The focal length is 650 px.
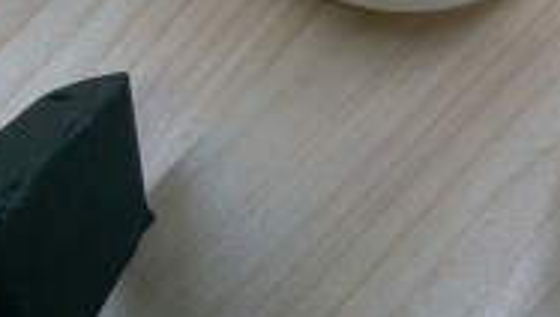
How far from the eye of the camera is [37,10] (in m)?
0.134

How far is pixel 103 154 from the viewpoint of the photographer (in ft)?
0.295

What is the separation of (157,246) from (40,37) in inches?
1.94

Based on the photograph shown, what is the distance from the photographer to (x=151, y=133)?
0.403 feet

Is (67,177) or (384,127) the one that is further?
(384,127)

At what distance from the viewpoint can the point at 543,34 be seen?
0.124 metres

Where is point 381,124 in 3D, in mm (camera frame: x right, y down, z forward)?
(19, -6, 120)

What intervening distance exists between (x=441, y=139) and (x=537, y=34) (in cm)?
3.1

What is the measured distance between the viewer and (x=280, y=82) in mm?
124

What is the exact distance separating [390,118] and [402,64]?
1.2 cm

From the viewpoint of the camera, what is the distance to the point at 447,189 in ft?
0.376

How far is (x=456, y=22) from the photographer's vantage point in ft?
0.414

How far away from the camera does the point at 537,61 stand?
12.2cm

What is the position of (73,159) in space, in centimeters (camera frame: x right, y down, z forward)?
(-2.5, 0.0, 8.2)

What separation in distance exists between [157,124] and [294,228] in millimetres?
33

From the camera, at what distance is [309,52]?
126mm

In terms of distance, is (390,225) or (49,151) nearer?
(49,151)

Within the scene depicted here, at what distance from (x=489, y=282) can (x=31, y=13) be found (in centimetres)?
10.1

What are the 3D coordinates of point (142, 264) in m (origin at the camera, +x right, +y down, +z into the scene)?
(-0.023, 0.018, 0.114)
